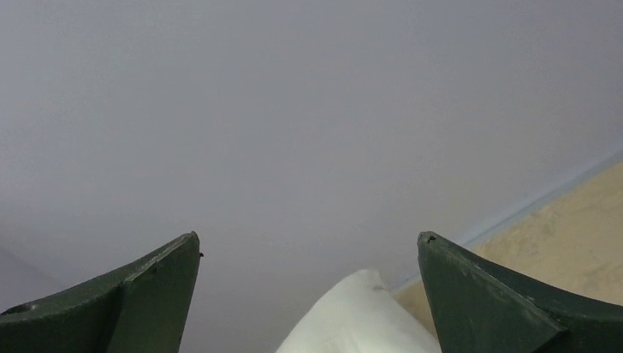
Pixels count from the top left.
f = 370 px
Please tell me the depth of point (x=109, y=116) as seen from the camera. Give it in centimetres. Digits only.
64.8
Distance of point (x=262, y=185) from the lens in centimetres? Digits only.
70.5
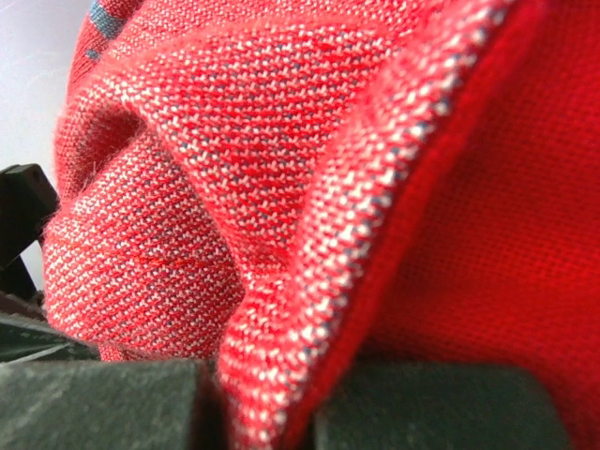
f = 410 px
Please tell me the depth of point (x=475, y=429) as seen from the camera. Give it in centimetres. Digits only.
3.2
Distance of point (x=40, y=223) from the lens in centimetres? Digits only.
25.5
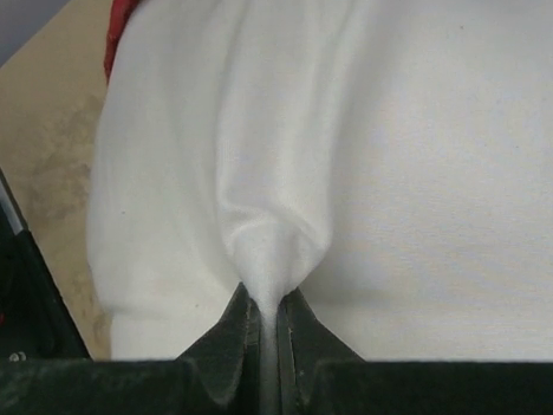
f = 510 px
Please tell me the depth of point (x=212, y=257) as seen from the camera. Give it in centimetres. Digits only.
16.4
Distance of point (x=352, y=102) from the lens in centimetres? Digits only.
16.7
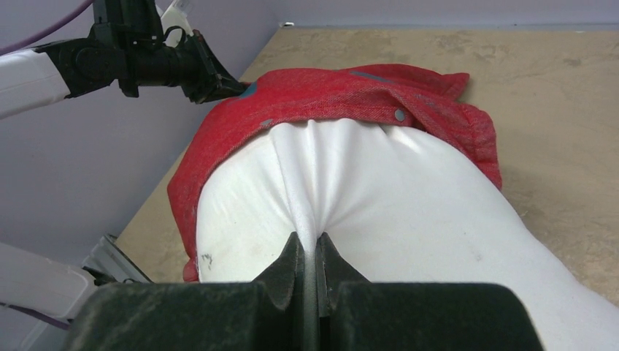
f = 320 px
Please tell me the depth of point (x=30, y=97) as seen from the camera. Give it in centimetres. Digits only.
33.7
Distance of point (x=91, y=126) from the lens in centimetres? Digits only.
65.2
